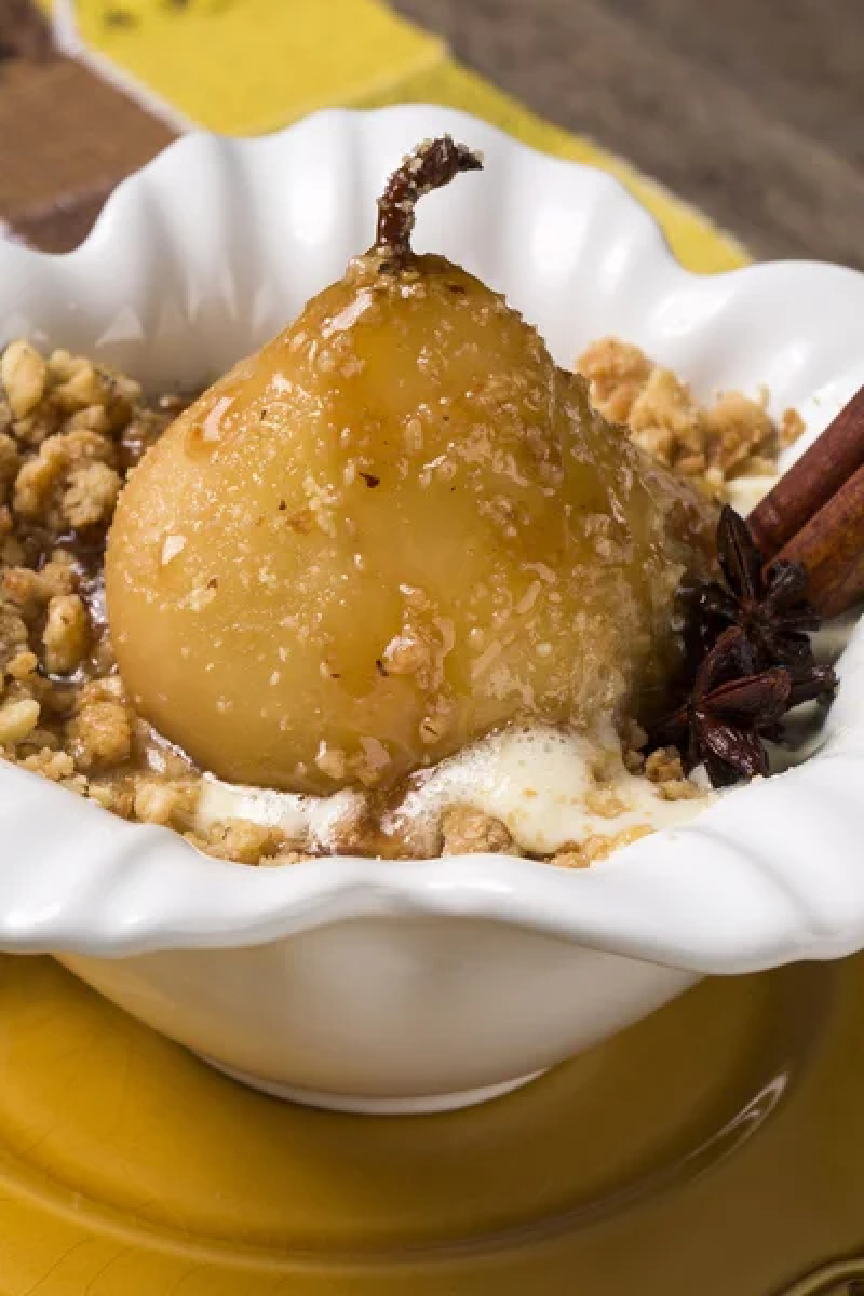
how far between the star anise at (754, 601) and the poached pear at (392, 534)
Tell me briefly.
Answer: Around 2.1 inches.
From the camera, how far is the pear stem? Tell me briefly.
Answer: About 11.5 inches.
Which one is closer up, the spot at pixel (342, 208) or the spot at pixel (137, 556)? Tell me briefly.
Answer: Should be the spot at pixel (137, 556).
